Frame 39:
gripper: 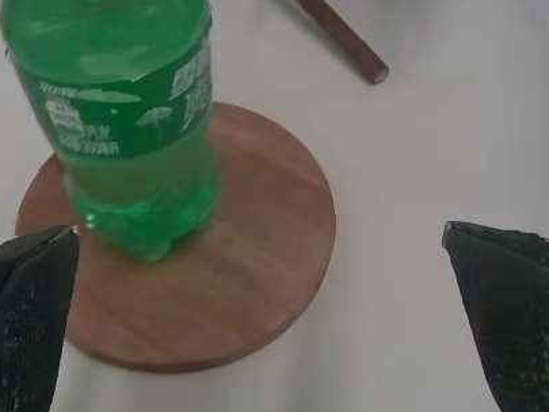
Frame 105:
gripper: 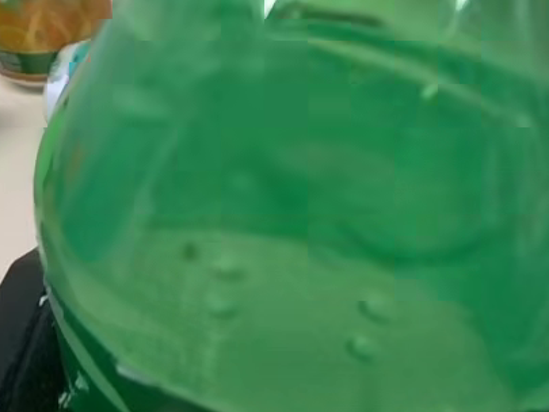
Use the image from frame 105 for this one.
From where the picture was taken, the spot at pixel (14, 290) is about 6.9 centimeters away.
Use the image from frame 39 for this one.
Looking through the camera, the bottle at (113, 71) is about 14.4 centimeters away.
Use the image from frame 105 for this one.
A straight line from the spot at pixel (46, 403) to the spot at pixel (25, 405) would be 0.5 centimeters long.
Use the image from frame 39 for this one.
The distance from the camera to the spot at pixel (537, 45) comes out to 32.2 centimeters.
